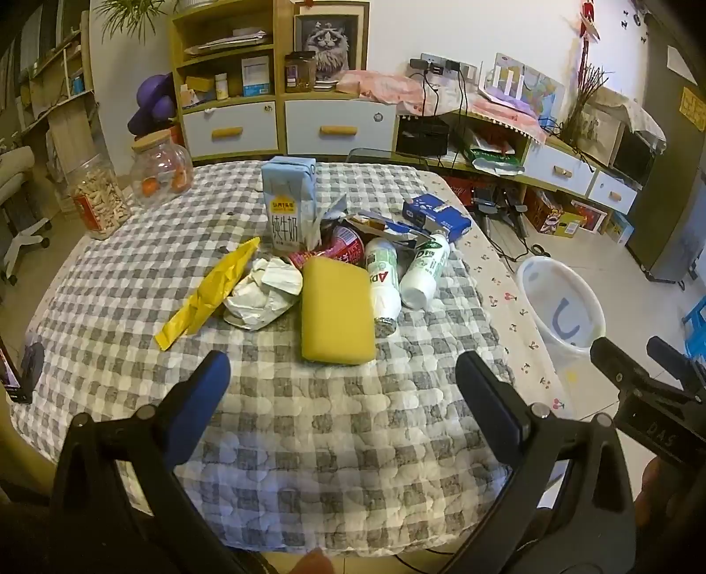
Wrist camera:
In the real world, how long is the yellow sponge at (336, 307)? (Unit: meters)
0.086
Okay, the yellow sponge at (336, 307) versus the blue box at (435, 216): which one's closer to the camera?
yellow sponge
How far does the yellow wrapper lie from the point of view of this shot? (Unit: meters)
0.219
